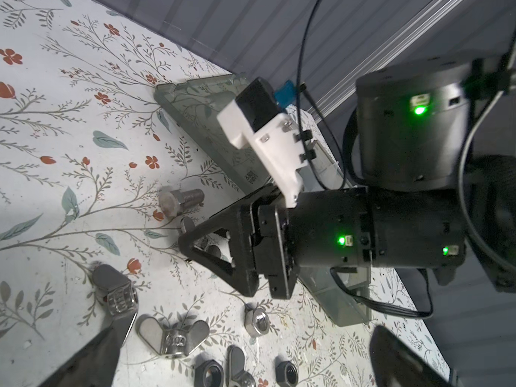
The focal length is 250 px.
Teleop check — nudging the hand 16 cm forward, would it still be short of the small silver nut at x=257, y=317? no
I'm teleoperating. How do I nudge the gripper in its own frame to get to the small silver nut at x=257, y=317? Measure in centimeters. 2 to the right, 13 down and 12 forward
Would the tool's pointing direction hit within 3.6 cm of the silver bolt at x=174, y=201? no
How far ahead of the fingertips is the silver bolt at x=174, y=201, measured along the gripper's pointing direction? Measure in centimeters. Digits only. 16
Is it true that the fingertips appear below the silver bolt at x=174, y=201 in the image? yes
